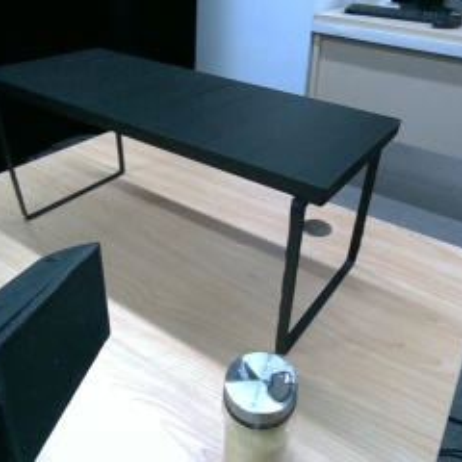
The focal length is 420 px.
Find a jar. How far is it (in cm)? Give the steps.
Location: (260, 376)
Opposite edges: (224, 407), (293, 407)
Apparent span = 293 - 224 = 69 px
Real span ≈ 5.6 cm
Distance from the camera = focal length * real span / apparent span = 420 * 5.6 / 69 = 34.1 cm
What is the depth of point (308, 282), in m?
0.591
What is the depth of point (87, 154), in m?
0.890
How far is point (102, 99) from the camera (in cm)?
50.4
